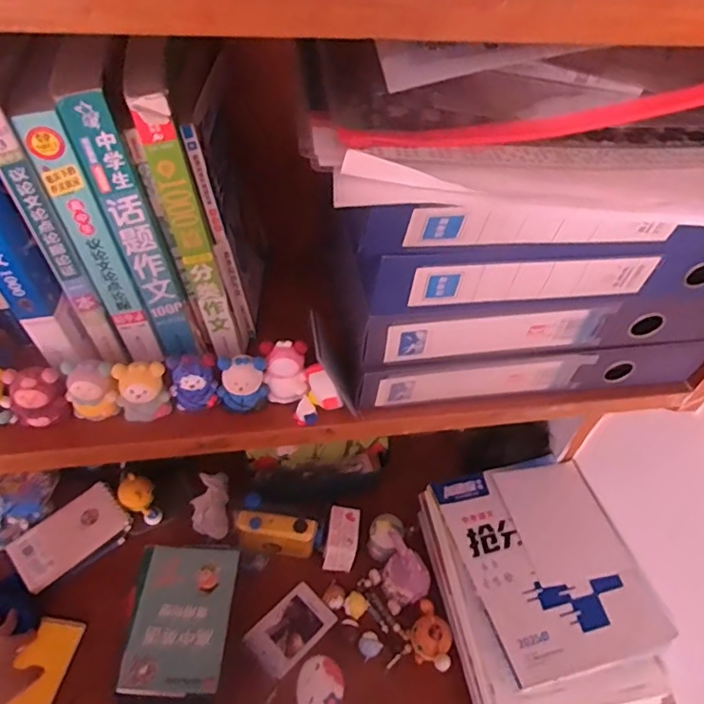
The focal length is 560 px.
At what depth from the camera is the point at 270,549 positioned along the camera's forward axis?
74.7 centimetres

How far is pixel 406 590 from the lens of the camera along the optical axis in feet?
2.281

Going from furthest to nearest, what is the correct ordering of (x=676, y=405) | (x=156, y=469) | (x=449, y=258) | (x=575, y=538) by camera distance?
1. (x=156, y=469)
2. (x=575, y=538)
3. (x=676, y=405)
4. (x=449, y=258)

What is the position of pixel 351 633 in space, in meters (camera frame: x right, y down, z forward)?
(-0.001, 0.346, 0.690)

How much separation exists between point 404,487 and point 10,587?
1.682ft

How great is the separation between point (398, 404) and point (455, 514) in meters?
0.305

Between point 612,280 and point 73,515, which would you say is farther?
point 73,515

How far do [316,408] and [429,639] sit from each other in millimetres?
361

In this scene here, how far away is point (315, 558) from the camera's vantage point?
74.6cm

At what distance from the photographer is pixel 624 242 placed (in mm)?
372

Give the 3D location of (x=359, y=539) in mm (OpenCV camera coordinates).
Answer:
(10, 251, 752)

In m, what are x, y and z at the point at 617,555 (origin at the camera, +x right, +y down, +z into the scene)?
(0.321, 0.246, 0.680)

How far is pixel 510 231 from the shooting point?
0.348 metres

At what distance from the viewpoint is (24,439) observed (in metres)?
0.458

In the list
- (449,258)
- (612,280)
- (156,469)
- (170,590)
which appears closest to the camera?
(449,258)

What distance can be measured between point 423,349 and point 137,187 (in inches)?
9.26

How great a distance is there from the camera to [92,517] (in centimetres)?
73.9

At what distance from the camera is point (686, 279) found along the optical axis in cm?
42.0

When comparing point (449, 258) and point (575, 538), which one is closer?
point (449, 258)

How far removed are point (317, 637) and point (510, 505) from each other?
29.3 cm

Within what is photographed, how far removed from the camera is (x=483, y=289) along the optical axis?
15.53 inches

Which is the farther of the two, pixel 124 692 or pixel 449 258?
pixel 124 692

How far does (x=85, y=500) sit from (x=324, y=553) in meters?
0.331
